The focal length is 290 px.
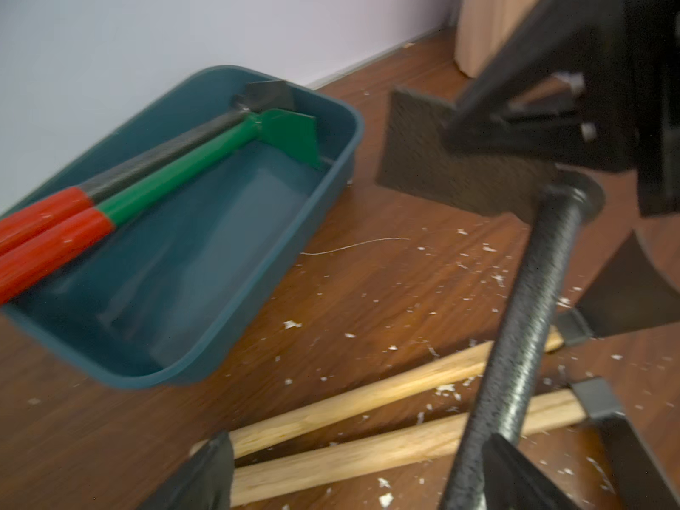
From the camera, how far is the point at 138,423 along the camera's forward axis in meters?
0.25

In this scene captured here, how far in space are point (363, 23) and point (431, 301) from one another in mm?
482

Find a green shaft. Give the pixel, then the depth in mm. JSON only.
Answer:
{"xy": [176, 173], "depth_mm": 330}

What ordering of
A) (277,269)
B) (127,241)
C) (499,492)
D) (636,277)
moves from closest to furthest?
(499,492) → (636,277) → (277,269) → (127,241)

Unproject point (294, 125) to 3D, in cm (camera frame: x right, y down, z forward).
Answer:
(-5.4, -14.6, 36.6)

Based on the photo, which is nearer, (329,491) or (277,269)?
(329,491)

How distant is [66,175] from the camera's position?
1.006 ft

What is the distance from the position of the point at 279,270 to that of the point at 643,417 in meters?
0.35

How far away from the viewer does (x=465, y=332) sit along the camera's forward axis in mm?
279

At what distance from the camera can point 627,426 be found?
19.8 cm

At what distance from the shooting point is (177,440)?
23.8 centimetres

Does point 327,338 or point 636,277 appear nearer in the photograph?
point 636,277

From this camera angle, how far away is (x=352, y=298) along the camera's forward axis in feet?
0.99

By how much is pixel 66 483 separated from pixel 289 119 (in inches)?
15.24

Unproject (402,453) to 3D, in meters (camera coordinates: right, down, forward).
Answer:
(0.047, 0.140, 0.204)

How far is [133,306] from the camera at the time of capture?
30.0 centimetres

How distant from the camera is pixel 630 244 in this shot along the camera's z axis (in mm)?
185

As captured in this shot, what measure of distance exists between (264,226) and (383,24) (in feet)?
1.47
